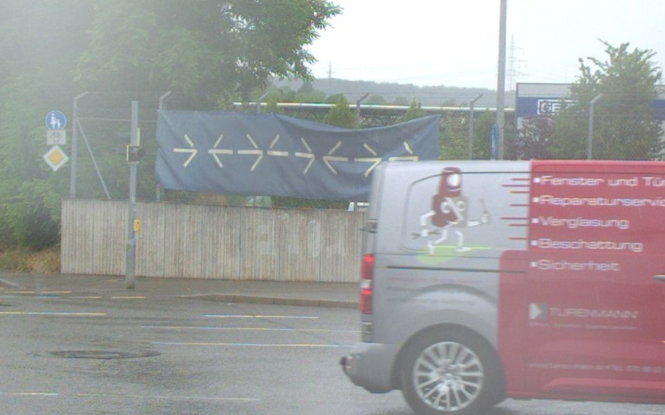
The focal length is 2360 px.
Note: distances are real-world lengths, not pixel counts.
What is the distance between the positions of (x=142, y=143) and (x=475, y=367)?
34785mm

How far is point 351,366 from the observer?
16.3 metres

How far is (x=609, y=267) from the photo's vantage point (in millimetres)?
15922

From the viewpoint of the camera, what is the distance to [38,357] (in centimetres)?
2286

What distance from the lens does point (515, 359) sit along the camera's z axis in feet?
52.6

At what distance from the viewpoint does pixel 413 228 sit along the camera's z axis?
53.3 feet

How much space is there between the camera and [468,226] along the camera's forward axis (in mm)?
16155

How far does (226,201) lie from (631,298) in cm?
2861

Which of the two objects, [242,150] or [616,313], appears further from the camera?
[242,150]

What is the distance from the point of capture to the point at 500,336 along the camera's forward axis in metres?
16.1

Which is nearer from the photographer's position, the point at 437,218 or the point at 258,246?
the point at 437,218

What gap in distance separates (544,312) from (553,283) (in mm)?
206

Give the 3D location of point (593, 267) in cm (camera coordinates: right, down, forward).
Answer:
(176, 40, 1594)

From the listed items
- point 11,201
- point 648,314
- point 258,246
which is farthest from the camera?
point 11,201

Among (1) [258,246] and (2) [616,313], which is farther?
(1) [258,246]

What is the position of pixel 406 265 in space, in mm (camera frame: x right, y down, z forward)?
(511, 394, 16180)

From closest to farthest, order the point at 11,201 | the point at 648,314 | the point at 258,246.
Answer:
the point at 648,314, the point at 258,246, the point at 11,201

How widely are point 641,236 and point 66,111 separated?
32.2 meters

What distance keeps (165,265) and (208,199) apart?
14.3 ft

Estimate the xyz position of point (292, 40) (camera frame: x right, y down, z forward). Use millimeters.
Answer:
(-845, -3487, 49760)

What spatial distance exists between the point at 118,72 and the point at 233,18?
272 cm

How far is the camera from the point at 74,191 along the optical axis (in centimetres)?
4922

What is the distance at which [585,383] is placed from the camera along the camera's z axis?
15926 mm
